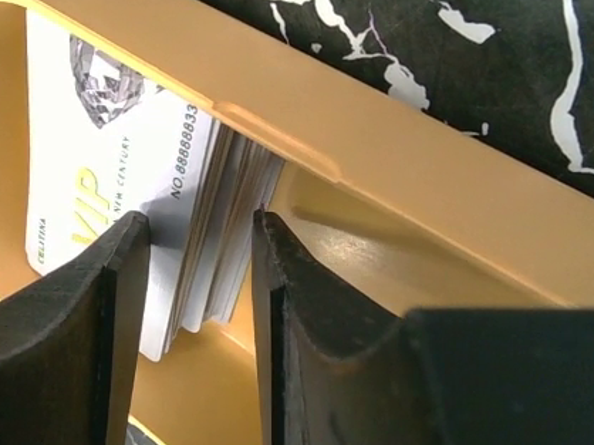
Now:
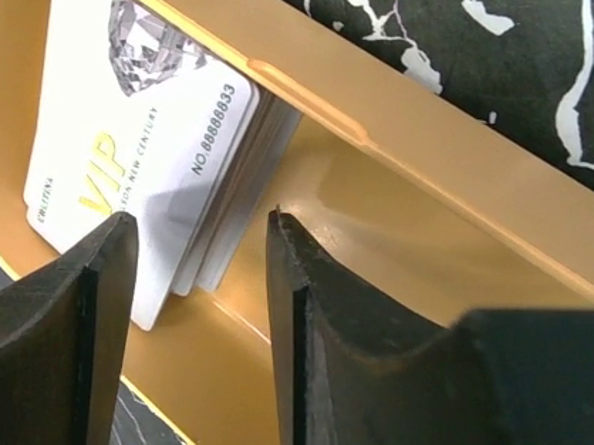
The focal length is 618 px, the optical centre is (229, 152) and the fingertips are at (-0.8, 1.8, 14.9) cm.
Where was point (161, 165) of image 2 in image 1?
[142, 193]
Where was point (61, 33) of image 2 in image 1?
[38, 81]
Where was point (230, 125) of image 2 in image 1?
[199, 146]
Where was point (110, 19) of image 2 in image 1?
[70, 53]
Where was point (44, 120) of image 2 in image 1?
[35, 162]
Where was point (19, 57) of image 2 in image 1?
[4, 107]
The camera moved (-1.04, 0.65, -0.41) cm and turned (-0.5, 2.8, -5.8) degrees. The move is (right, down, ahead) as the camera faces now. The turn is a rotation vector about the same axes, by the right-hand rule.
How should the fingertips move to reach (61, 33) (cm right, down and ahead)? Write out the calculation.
Same point in image 1: (38, 81)
Lens distortion: small
Corrected for the turn = (38, 81) rotated by (0.5, -2.8, 5.8) degrees = (13, 54)
Disparity in x = 13 - 61 = -48 px
Pixels from centre = 13 - 229 = -216 px
Depth = (focal length · move right - pixels from centre · move ahead) / disparity = (618 · (-1.04) - (-216) · (-0.41)) / (-48) = (-642.72 - 88.56) / (-48) = -731.28 / (-48) = 15.2 cm
Right of the camera = (x - centre x) · depth / focal length = (61 - 229) · 15.2 / 618 = -4.1 cm
Down from the camera = (y - centre y) · depth / focal length = (33 - 152) · 15.2 / 618 = -2.9 cm
Offset = (right, down, depth) - fingertips = (-4.1, -2.9, 15.2) - (-0.8, 1.8, 14.9) = (-3.3, -4.7, 0.3) cm
Between the fingers? no
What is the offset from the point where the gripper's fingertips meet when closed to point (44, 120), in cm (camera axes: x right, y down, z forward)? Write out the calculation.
Same point in image 1: (35, 162)
Lens distortion: small
Corrected for the turn = (35, 162) rotated by (0.5, -2.8, 5.8) degrees = (2, 135)
Disparity in x = 2 - 44 = -42 px
Pixels from centre = 2 - 229 = -227 px
Depth = (focal length · move right - pixels from centre · move ahead) / disparity = (618 · (-1.04) - (-227) · (-0.41)) / (-42) = (-642.72 - 93.07) / (-42) = -735.79 / (-42) = 17.5 cm
Right of the camera = (x - centre x) · depth / focal length = (44 - 229) · 17.5 / 618 = -5.2 cm
Down from the camera = (y - centre y) · depth / focal length = (120 - 152) · 17.5 / 618 = -0.9 cm
Offset = (right, down, depth) - fingertips = (-5.2, -0.9, 17.5) - (-0.8, 1.8, 14.9) = (-4.4, -2.7, 2.6) cm
Between the fingers? no
